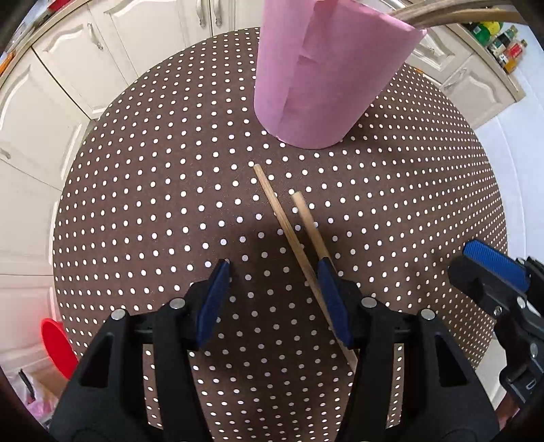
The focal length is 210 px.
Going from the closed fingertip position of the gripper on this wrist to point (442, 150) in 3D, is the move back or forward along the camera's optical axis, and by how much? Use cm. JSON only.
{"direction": "forward", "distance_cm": 3.5}

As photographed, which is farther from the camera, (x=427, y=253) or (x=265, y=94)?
(x=427, y=253)

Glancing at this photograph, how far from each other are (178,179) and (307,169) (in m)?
0.09

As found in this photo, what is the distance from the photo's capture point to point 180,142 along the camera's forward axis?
0.434 ft

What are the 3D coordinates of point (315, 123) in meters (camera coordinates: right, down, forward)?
(0.024, -0.050, 0.111)

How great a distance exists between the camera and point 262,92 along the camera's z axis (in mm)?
110

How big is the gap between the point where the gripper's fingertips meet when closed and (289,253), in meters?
0.01

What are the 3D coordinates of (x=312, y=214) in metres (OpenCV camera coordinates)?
(0.025, 0.002, 0.132)

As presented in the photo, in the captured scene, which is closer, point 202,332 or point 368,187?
point 202,332

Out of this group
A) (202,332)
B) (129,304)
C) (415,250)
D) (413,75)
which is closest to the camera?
(202,332)

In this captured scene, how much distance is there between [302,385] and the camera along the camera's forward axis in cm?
10.6

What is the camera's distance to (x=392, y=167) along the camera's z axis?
0.15 meters

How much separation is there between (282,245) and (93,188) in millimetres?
150

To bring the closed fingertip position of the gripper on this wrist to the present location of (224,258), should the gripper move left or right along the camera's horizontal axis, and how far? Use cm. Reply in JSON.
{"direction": "left", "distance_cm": 2.9}

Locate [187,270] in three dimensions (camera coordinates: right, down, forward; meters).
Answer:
(-0.052, 0.036, 0.117)

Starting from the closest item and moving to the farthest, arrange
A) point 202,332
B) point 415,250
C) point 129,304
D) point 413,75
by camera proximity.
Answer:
point 202,332 < point 129,304 < point 415,250 < point 413,75

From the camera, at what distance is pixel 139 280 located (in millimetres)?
111

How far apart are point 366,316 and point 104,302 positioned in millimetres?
163

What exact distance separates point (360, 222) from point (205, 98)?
0.15m

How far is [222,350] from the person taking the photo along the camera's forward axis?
0.355 feet

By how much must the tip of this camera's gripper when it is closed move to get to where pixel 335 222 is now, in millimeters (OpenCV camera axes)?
(41, -27, 2)

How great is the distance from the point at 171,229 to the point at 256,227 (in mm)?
54

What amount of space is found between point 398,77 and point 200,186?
0.25m

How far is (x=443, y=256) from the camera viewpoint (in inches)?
5.46

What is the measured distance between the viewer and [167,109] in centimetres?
13.7

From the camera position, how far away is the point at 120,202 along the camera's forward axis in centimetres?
11.9

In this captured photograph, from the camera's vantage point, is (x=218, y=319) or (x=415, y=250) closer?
(x=218, y=319)
